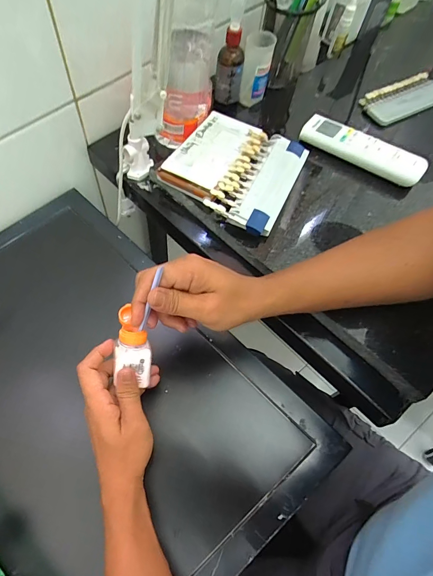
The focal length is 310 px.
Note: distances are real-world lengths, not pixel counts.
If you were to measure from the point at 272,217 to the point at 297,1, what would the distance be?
35.1 cm

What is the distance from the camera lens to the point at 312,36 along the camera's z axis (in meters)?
0.675

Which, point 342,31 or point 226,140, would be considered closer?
point 226,140

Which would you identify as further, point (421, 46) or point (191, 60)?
point (421, 46)

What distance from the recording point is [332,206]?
502 mm

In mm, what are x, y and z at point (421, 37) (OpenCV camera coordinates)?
(477, -565, 1026)

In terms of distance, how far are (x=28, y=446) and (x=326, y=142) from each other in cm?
67.0

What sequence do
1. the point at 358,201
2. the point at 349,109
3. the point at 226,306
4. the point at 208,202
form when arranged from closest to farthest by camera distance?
1. the point at 226,306
2. the point at 208,202
3. the point at 358,201
4. the point at 349,109

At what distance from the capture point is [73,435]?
1.589ft

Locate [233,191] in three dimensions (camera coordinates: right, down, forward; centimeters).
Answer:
(1.4, -11.5, 47.0)

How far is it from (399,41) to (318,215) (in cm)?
70.6

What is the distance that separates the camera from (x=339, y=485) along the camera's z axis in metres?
0.460

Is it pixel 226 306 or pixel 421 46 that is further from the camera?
pixel 421 46

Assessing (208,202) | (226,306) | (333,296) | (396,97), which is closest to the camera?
(226,306)

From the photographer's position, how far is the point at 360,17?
2.448 ft

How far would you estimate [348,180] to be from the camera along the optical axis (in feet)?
1.767

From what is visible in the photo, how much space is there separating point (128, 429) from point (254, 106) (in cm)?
59.0

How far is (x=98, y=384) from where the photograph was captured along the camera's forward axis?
29.9cm

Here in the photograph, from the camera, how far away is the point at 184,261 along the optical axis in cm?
31.3

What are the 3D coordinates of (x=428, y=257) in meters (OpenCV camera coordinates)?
(0.211, -0.017, 0.371)

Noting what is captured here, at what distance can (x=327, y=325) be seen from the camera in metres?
0.402

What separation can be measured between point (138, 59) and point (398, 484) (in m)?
0.679

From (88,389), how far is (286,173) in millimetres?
405
